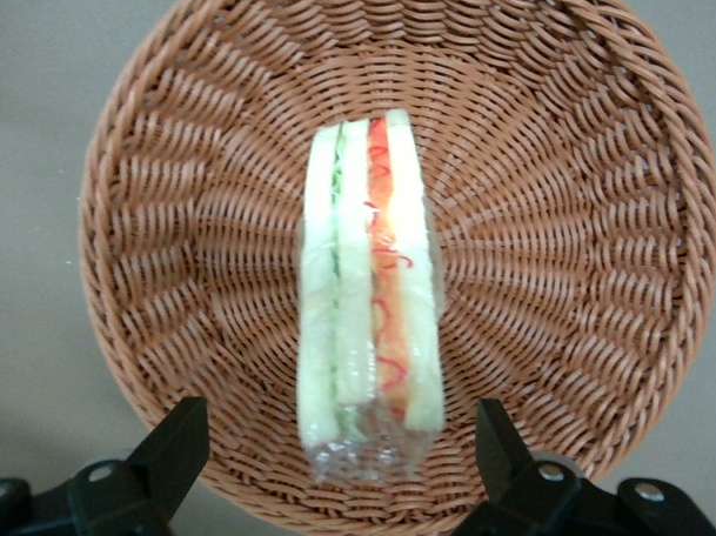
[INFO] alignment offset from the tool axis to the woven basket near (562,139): right 10.9 cm and up 10.2 cm
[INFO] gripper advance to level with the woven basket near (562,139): 9.2 cm
